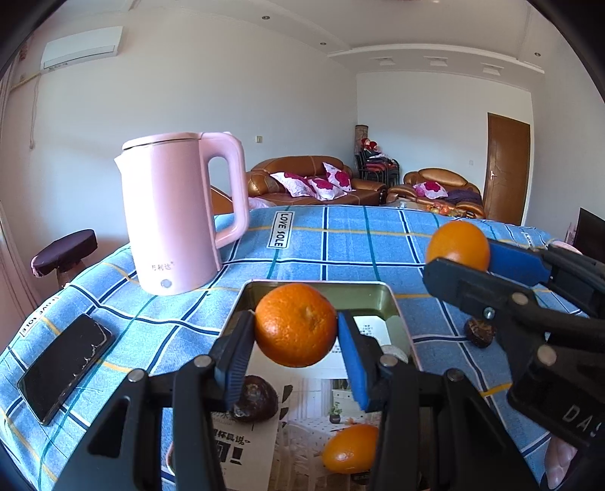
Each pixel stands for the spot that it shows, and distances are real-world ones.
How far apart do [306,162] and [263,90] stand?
1144mm

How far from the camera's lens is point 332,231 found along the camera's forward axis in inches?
15.84

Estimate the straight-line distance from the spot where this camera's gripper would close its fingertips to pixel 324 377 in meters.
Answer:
0.085

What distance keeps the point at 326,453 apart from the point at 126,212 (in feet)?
1.108

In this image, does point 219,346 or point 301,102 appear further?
point 301,102

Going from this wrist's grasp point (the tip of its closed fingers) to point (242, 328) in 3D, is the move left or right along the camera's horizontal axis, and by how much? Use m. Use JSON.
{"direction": "left", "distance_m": 0.024}

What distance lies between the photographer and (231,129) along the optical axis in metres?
2.209

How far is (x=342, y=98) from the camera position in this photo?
3456 millimetres

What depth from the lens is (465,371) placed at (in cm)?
15.6

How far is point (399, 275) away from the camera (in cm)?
31.9

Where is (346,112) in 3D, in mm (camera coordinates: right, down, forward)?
(952, -2752, 3654)

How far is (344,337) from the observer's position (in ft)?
0.331

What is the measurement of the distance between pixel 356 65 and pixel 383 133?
1489 millimetres

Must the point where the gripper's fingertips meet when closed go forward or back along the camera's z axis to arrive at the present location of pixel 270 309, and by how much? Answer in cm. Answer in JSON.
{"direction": "back", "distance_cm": 2.0}

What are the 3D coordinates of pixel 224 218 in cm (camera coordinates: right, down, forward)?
(-14.9, -8.4, 46.1)

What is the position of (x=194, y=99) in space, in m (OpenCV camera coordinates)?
(-1.025, -1.598, 1.759)

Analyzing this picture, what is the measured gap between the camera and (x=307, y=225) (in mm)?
413

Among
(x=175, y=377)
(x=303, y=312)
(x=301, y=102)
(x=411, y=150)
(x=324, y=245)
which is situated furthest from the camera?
(x=411, y=150)

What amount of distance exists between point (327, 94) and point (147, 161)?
3996 mm

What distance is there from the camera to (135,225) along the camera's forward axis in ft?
0.823

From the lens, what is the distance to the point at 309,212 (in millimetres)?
438

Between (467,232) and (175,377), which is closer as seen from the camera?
(175,377)

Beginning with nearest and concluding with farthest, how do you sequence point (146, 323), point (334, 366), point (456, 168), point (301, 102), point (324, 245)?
1. point (334, 366)
2. point (146, 323)
3. point (324, 245)
4. point (301, 102)
5. point (456, 168)

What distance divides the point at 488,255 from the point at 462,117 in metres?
4.529

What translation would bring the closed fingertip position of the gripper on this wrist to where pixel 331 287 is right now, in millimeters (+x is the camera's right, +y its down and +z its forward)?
(36, -5, 102)

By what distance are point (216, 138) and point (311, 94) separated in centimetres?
353.6

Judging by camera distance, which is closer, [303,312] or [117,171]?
[303,312]
